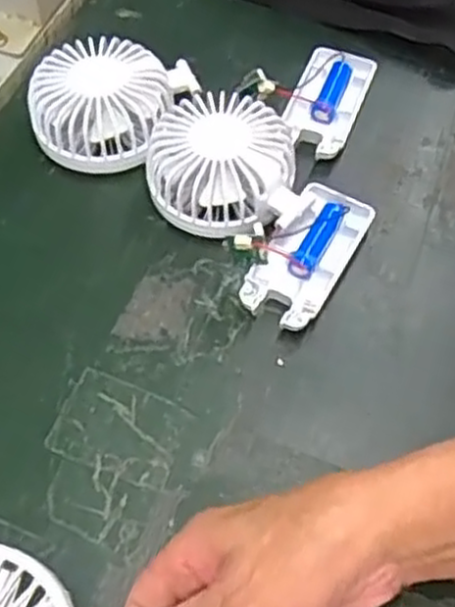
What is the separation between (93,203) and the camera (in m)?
0.453

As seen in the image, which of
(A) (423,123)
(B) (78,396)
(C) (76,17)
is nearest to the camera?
(B) (78,396)

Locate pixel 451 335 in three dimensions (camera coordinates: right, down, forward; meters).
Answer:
(0.124, 0.018, 0.405)

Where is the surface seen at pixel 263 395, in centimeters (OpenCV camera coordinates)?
(1.9, 4.7, 39.0)

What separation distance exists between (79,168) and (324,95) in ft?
0.534

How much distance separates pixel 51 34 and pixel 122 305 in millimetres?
228

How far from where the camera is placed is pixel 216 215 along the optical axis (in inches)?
16.56

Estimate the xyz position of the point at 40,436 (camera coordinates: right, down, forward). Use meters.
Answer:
(-0.091, 0.065, 0.381)

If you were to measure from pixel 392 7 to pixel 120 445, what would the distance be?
0.365m

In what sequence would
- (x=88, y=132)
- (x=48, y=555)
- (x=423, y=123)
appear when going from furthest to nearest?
(x=423, y=123) > (x=88, y=132) > (x=48, y=555)

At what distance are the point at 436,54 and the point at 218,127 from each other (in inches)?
7.42

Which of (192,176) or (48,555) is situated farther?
(192,176)

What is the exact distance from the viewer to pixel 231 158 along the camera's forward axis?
1.352 feet

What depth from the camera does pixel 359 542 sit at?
0.276 meters

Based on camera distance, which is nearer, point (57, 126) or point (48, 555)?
point (48, 555)

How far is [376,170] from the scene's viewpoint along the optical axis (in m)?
0.460

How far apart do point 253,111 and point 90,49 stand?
11.1 cm

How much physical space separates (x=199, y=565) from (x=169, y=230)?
202 mm

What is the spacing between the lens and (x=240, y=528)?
29.3cm

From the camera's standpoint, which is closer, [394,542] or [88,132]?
[394,542]

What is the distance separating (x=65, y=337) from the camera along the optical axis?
1.341ft

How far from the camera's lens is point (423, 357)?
1.304 ft

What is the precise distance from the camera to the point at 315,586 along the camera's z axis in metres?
0.273
